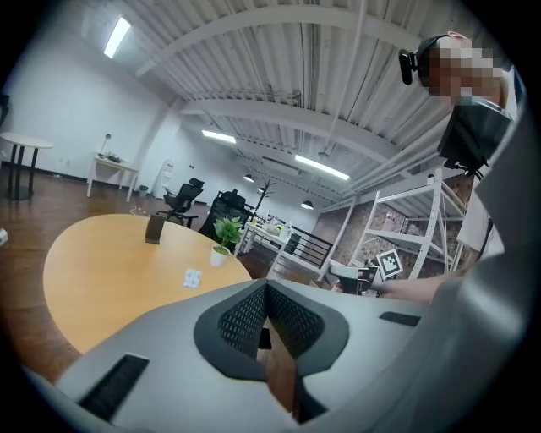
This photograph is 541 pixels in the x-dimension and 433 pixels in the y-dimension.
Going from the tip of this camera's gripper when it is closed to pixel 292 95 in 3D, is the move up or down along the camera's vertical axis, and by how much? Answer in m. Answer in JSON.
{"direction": "up", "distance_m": 2.010}

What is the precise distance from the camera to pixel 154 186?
3.161 m

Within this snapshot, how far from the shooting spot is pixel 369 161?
2.300 m

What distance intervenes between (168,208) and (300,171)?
4.412 metres

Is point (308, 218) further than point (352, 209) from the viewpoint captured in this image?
Yes

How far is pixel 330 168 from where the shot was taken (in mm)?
2423

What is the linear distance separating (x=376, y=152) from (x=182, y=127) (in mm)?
5116

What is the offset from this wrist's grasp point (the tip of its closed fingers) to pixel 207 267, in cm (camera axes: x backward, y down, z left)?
(-52.4, 25.1, 33.8)

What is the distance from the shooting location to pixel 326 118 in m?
1.749

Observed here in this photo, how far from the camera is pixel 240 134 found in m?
3.922

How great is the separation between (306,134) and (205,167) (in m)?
4.316

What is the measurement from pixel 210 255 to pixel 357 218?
12.170 feet

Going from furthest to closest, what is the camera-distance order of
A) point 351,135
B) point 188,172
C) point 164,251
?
point 188,172 → point 351,135 → point 164,251

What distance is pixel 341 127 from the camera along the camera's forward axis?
169.9 centimetres

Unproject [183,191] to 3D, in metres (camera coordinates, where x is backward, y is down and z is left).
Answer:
(-2.231, -0.413, 1.660)

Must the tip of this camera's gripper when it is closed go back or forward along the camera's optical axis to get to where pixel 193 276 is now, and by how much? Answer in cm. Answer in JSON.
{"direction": "forward", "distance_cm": 33.8}

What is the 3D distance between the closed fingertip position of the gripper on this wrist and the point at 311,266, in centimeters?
435.6

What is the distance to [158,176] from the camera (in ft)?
10.391

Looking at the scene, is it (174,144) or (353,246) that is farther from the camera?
(174,144)

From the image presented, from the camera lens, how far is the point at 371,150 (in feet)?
5.196

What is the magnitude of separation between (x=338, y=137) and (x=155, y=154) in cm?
440.5

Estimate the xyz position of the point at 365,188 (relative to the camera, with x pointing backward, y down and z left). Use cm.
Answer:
(-271.4, -61.3, -246.8)

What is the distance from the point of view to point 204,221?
3.632 m

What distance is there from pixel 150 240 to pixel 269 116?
8.107 ft

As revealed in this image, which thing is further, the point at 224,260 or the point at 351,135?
the point at 351,135

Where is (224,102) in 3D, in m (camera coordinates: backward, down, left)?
(-2.252, -2.464, 0.960)

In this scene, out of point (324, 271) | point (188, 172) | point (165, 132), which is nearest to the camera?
point (324, 271)
